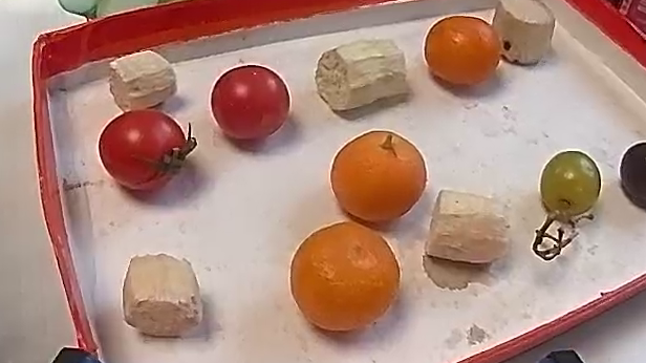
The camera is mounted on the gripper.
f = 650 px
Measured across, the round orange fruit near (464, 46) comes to 4 cm.
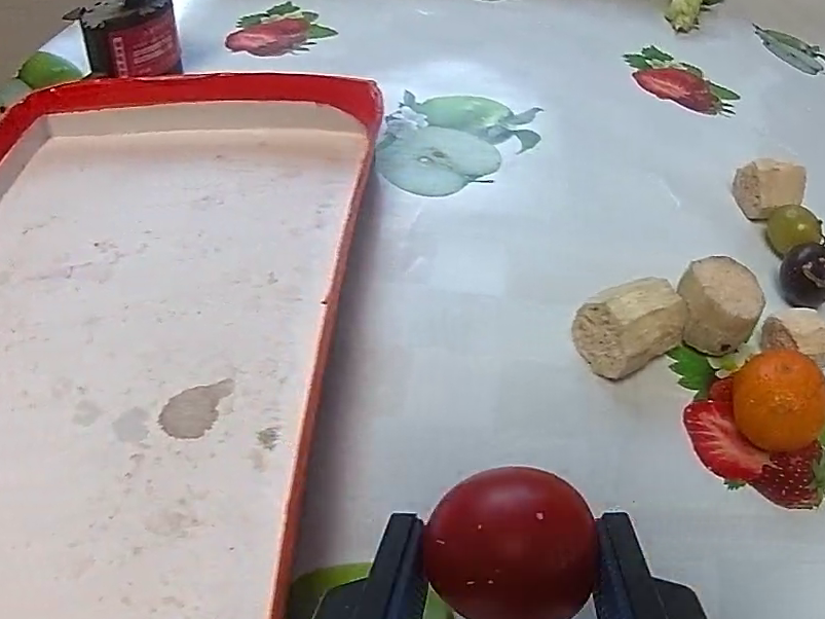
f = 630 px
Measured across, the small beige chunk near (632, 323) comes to 3 cm.
